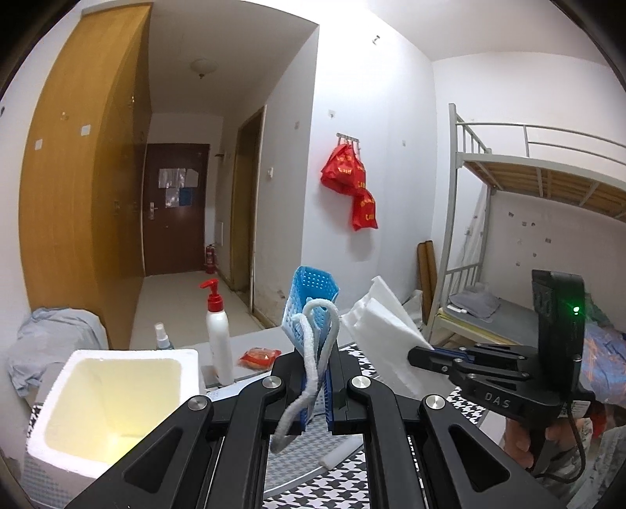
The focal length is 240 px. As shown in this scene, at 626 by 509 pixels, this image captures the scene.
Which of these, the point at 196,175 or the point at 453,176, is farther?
the point at 196,175

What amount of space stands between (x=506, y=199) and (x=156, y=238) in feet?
14.63

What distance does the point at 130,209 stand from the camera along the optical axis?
2.01 meters

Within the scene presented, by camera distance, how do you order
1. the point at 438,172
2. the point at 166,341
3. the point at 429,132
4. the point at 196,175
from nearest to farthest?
the point at 166,341 < the point at 429,132 < the point at 438,172 < the point at 196,175

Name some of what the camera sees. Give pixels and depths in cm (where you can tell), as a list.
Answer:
- bunk bed [486, 224]: 184.1 cm
- blue face mask [309, 302]
- pump bottle [217, 333]: 36.5 cm
- open foam box [110, 396]

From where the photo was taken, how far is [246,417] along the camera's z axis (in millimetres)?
61

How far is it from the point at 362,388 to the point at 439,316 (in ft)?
5.27

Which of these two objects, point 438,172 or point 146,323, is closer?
point 146,323

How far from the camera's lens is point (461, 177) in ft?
6.46

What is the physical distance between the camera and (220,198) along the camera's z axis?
10.421ft

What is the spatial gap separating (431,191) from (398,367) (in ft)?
8.21

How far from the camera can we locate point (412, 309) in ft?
7.08

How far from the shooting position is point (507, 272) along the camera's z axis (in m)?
1.71

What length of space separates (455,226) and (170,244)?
3.85 m

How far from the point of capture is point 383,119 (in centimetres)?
162.5

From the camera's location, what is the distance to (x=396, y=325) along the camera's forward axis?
0.20 metres

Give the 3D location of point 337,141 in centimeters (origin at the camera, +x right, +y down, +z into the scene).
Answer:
(15.3, -88.2, 144.5)

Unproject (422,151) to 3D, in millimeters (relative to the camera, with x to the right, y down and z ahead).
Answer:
(1062, -1194, 2000)
